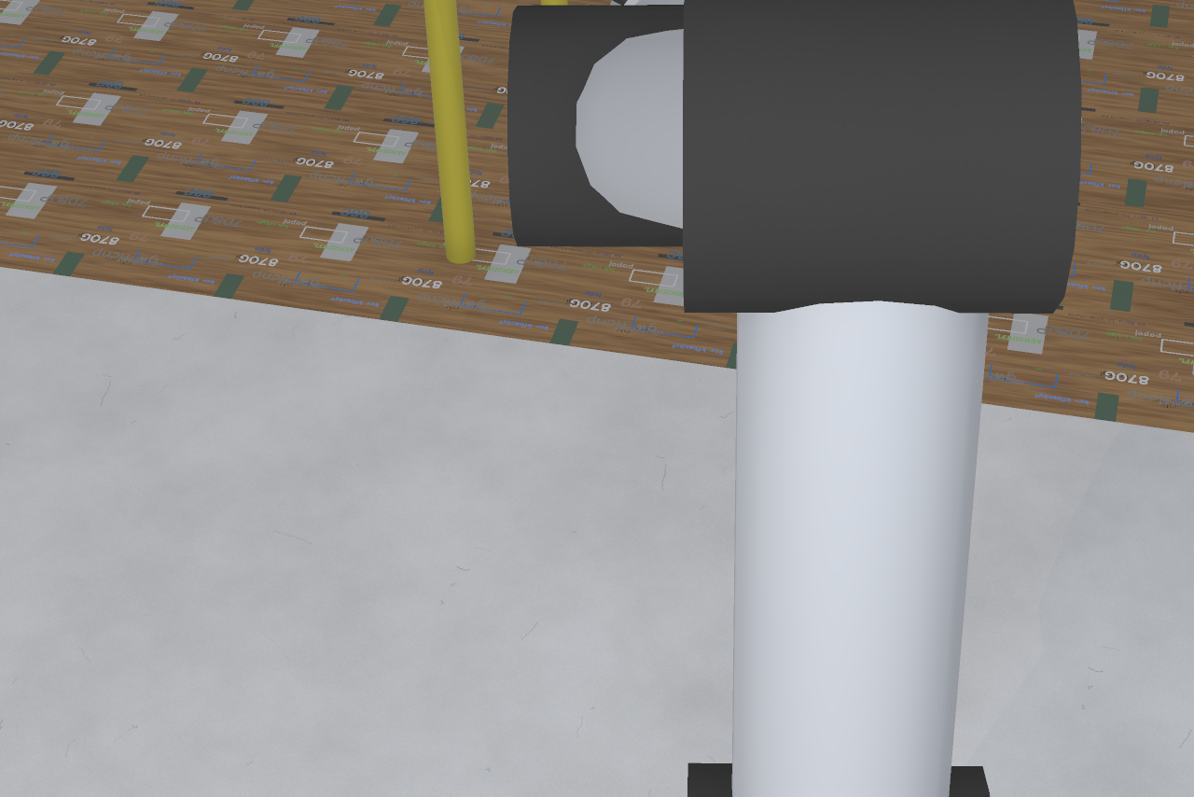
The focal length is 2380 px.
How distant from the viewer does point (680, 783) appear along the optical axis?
2.630 ft

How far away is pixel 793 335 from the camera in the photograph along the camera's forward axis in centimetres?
50.2

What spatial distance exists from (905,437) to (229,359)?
20.21 inches

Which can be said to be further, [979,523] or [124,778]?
[979,523]

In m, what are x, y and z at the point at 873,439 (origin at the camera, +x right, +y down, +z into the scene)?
(0.059, 0.009, 0.510)

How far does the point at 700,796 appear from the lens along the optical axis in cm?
61.3

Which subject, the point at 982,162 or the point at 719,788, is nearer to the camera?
the point at 982,162

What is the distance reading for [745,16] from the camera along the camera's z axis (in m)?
0.473

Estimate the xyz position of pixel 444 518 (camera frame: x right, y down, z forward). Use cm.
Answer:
(-5.8, 4.5, 90.2)

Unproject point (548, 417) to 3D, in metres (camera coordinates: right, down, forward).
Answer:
(-0.019, 0.008, 0.944)

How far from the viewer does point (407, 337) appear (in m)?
0.984

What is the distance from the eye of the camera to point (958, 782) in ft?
2.024

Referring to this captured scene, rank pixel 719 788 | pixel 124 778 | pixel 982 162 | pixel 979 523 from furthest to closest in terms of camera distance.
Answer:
1. pixel 979 523
2. pixel 124 778
3. pixel 719 788
4. pixel 982 162

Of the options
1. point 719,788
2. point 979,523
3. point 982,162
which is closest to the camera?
point 982,162

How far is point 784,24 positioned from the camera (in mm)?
471

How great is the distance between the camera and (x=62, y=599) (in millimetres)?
875

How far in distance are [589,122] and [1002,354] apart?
1.489 meters

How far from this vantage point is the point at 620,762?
809 millimetres

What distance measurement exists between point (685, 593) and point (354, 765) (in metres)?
0.139

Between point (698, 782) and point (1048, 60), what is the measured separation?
0.234 meters

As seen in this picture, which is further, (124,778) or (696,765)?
(124,778)

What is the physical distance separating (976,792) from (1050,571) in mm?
272

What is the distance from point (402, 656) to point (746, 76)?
42.4 centimetres
